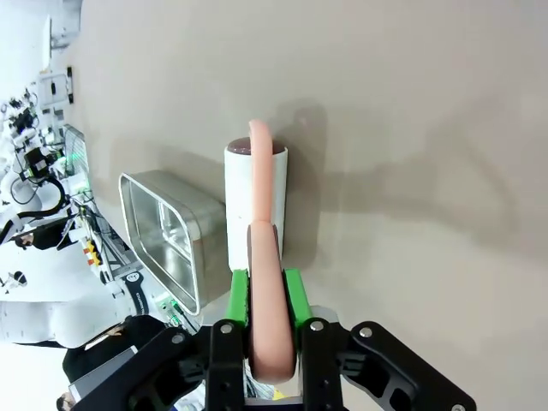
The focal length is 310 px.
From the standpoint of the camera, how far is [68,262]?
348.3cm

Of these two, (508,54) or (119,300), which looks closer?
(508,54)

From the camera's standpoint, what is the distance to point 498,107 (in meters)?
0.121

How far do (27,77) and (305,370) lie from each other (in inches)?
214.10

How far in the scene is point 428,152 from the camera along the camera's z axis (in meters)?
0.157

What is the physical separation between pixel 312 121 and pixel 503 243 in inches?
5.71

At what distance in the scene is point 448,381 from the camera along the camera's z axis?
0.075 metres

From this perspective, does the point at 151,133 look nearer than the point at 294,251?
No

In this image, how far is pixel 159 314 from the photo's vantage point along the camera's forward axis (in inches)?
31.98

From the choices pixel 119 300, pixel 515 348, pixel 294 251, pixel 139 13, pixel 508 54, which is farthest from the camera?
pixel 119 300

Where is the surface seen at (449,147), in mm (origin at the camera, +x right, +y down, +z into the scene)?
(94, -34, 147)

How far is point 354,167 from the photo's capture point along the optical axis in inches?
7.64

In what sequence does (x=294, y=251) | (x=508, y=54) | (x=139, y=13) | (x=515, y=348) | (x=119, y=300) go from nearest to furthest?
(x=508, y=54)
(x=515, y=348)
(x=294, y=251)
(x=139, y=13)
(x=119, y=300)

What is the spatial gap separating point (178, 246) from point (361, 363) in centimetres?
35.7

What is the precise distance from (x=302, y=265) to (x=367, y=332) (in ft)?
0.493

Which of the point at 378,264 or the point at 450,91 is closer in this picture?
the point at 450,91

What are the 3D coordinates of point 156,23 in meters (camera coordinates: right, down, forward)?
(-0.148, -0.234, 0.318)

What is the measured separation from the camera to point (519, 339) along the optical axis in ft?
0.438

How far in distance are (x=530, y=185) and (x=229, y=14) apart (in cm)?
25.6

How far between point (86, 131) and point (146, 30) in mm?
483

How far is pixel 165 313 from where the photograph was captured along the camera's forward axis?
81.6cm

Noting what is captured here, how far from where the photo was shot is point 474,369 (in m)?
0.159

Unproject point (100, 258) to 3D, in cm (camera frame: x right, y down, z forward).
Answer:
(-114.9, 31.0, 181.2)
